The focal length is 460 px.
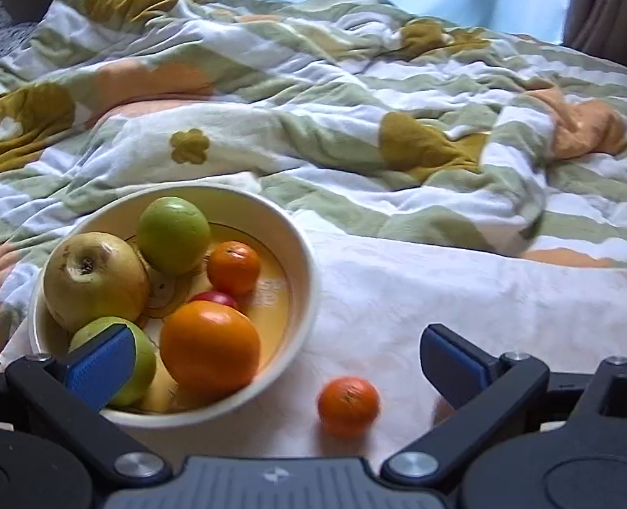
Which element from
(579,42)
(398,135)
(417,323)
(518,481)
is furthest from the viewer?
(579,42)

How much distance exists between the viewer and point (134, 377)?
238mm

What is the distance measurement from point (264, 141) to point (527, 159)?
403mm

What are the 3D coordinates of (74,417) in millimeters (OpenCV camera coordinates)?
(-38, 27, 65)

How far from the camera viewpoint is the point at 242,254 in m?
0.299

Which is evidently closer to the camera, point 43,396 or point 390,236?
point 43,396

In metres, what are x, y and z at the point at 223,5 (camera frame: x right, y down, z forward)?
(-0.234, -0.669, 1.113)

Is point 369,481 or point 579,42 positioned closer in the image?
point 369,481

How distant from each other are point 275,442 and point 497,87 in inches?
32.59

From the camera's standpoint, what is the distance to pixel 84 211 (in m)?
0.648

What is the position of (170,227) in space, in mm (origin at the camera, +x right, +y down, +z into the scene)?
(-94, -17, 297)

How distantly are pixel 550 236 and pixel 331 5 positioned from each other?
799 millimetres

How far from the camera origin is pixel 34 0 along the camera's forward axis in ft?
3.730

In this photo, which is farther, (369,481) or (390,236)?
(390,236)

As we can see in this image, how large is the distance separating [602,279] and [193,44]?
75.5 cm

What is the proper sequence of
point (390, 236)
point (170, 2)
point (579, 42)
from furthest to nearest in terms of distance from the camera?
point (579, 42) > point (170, 2) > point (390, 236)

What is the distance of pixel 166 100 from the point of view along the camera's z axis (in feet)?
2.539

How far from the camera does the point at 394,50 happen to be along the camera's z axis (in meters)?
0.959

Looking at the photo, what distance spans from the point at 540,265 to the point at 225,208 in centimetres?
25.9

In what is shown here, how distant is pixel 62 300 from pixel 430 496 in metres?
0.260

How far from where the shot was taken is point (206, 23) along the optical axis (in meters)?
0.789

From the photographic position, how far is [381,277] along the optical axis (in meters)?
0.332

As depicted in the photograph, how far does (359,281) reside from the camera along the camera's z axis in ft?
1.081
